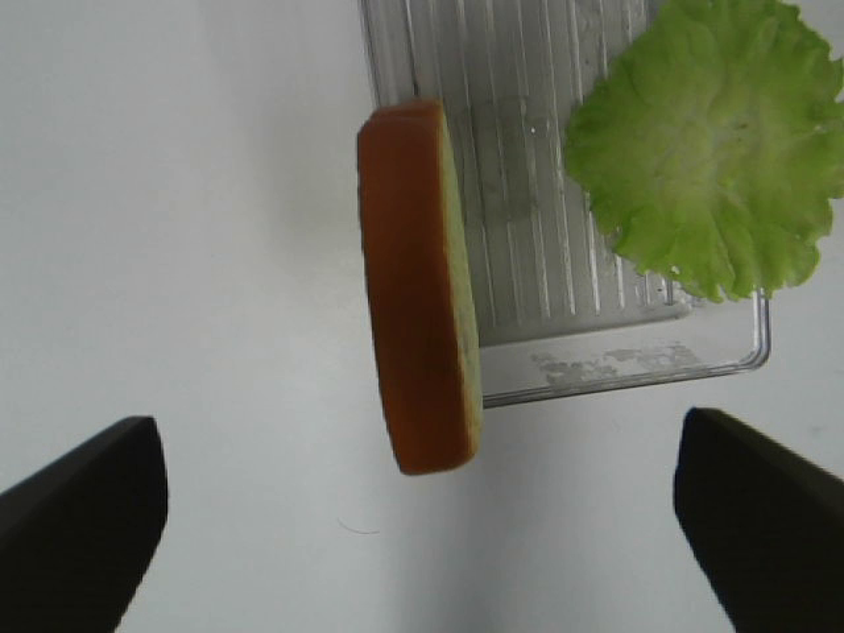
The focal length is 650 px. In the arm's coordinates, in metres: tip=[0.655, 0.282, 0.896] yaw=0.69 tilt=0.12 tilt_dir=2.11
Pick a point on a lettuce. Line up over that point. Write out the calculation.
Lettuce: pixel (704, 150)
Spot straight below the gripper: (406, 268)
Gap right in the image ≈ 0.113 m
Gap up in the image ≈ 0.052 m
Image right, in the arm's axes = (cos(yaw), sin(yaw)) = (cos(0.69), sin(0.69)) = (0.771, 0.637)
Image up, in the arm's axes = (-sin(yaw), cos(yaw)) = (-0.637, 0.771)
Move = gap right × image right + gap up × image up = 0.113 × (0.771, 0.637) + 0.052 × (-0.637, 0.771) = (0.054, 0.112) m
Goal = tip + move = (0.655, 0.282) + (0.054, 0.112) = (0.709, 0.394) m
Length of the move = √(0.054² + 0.112²) = 0.124 m
Lined up to begin with (within 0.02 m)? 0.124 ≥ 0.02, so no
